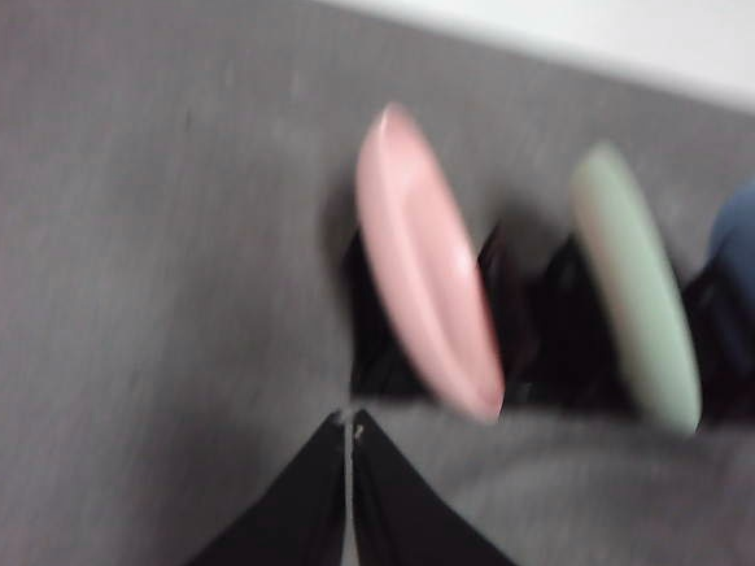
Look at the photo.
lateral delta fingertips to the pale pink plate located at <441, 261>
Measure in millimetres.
54 mm right
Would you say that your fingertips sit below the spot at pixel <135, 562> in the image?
no
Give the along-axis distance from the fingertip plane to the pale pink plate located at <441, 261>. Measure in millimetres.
~230 mm
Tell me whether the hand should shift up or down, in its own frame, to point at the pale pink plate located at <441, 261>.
down
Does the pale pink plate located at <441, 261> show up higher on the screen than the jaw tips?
yes
